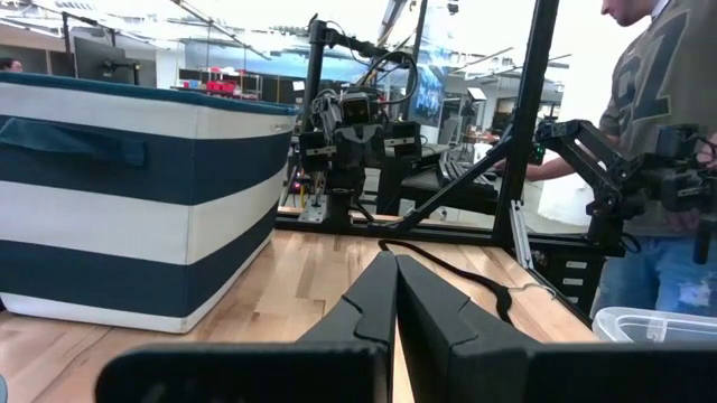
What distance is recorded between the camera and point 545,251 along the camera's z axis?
2.848 ft

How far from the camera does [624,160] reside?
2.593ft

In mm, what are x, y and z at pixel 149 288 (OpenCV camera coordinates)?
(-231, 91, 392)

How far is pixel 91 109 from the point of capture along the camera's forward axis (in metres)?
0.320

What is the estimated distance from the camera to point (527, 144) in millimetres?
774

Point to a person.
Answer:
(661, 112)

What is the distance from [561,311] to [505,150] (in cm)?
35.9

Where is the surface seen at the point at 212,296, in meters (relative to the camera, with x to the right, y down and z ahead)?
(-0.193, 0.118, 0.468)

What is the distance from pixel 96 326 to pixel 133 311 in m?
0.055

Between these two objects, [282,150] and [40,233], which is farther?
[282,150]

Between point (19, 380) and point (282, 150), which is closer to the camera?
point (19, 380)

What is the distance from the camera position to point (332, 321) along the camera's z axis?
6.5 centimetres

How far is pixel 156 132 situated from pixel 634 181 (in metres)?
0.913

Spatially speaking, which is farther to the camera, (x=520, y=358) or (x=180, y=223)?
(x=180, y=223)

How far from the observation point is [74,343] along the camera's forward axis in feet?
1.252

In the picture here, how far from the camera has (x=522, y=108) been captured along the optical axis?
2.472ft

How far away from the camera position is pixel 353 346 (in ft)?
0.119

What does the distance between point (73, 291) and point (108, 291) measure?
4.0cm
